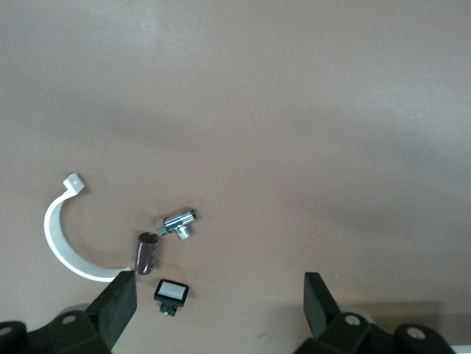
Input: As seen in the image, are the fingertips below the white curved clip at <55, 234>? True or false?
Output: True.
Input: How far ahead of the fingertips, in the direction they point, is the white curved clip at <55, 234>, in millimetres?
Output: Estimated 280 millimetres.
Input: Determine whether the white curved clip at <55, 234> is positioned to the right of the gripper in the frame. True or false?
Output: False.
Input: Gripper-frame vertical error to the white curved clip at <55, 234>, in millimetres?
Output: Shift 49 millimetres down.
